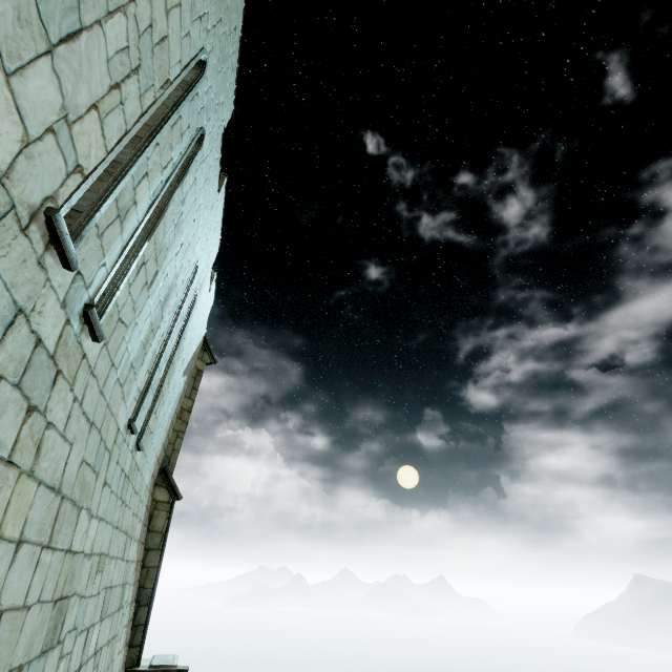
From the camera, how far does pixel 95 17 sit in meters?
2.05

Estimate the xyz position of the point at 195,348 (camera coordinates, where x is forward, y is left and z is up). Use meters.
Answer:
(10.14, 4.23, -0.36)

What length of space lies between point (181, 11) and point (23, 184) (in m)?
2.73

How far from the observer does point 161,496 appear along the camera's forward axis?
348 inches

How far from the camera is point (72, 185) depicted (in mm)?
2236

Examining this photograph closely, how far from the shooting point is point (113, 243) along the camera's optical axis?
3.05 meters

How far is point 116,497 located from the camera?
185 inches

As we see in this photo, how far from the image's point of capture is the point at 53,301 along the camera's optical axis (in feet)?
7.38

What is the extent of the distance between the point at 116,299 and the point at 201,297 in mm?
5471

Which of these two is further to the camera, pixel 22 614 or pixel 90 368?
pixel 90 368

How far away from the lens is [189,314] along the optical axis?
770 cm

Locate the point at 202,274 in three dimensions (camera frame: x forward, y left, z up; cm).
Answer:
(806, 321, 147)

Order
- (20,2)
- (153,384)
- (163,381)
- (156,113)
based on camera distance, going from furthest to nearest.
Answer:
1. (163,381)
2. (153,384)
3. (156,113)
4. (20,2)

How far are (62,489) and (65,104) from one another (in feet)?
9.25

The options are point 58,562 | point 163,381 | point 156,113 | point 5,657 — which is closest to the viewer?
point 5,657

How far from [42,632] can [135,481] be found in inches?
143

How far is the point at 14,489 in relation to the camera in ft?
6.69

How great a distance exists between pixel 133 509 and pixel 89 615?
236 cm

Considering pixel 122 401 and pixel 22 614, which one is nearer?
pixel 22 614

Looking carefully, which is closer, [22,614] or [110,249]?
[22,614]

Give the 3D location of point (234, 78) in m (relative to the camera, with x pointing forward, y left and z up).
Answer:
(6.24, 1.88, 4.79)

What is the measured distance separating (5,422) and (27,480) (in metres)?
0.58

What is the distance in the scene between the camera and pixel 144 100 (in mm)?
2959
